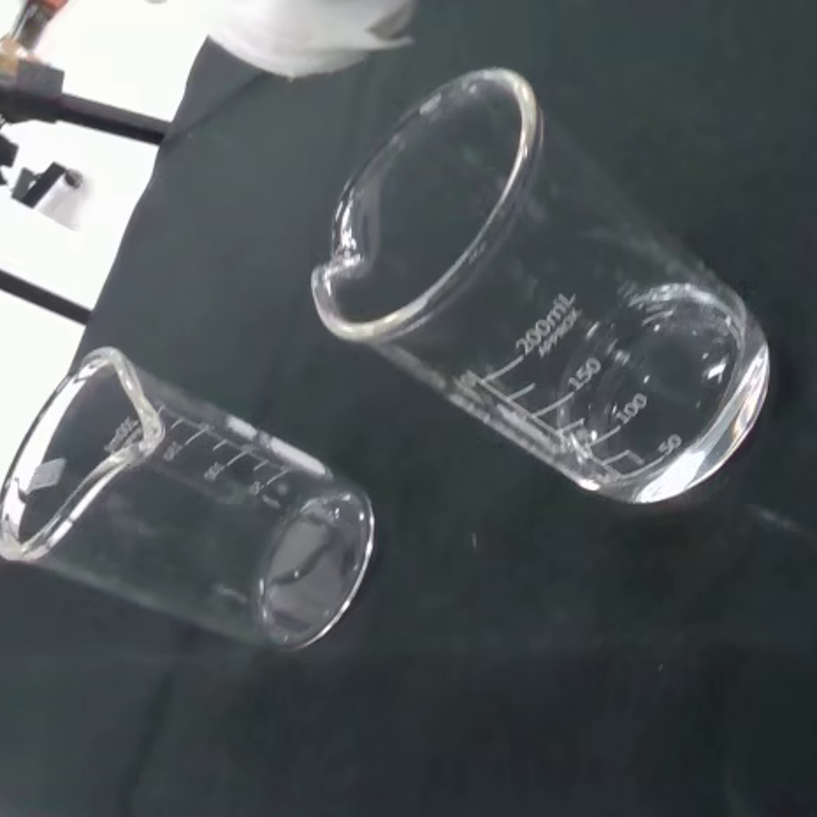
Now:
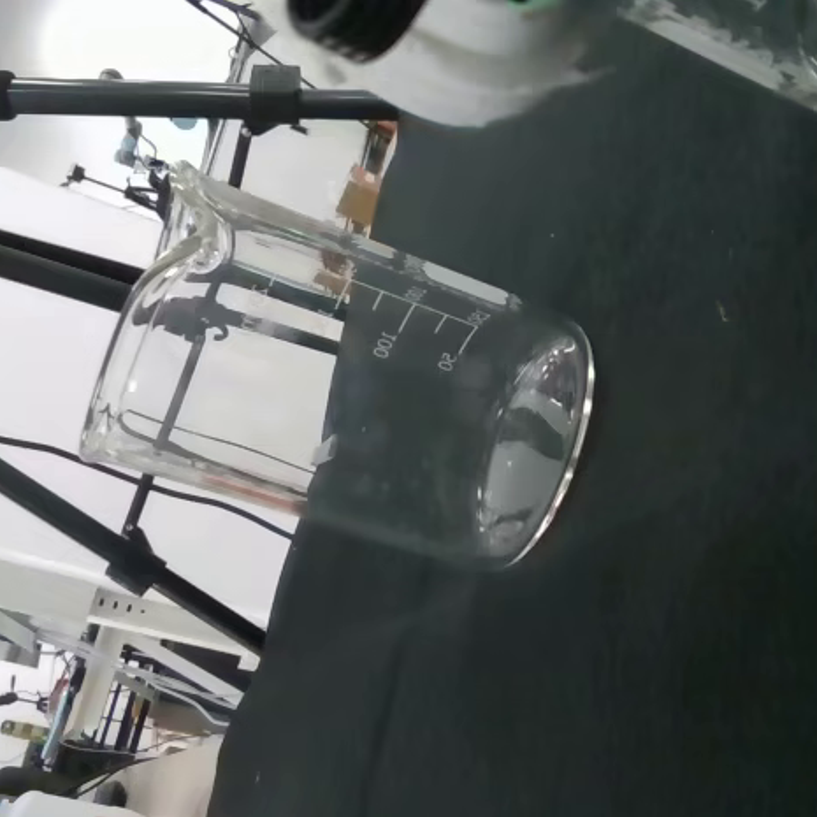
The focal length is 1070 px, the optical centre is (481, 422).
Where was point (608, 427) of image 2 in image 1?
[381, 580]
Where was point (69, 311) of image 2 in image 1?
out of view
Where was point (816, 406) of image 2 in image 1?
[524, 630]
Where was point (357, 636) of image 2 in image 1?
[114, 656]
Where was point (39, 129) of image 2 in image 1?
out of view
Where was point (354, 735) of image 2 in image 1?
[112, 739]
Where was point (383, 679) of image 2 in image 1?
[149, 701]
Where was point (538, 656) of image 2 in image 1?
[312, 723]
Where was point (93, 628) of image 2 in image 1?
out of view
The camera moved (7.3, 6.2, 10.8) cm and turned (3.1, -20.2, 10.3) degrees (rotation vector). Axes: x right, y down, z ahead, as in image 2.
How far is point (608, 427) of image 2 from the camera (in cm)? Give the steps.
Match in image 1: (381, 580)
Lens distortion: small
With the camera's turn undone = (381, 580) rotated by (-3.1, 20.2, -10.3) degrees = (801, 628)
Disparity in y = 628 − 427 = 201 px
Pixels from centre = 628 − 422 = 206 px
Depth = (focal length × move down − pixels from centre × move ahead) / disparity = (1070 × 6.2 − 206 × 10.8) / 201 = (6634 − 2224.8) / 201 = 4409.2 / 201 = 21.9 cm
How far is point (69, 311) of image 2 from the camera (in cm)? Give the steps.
Match in image 1: out of view, so can't triangulate
Estimated depth ≈ 215.1 cm
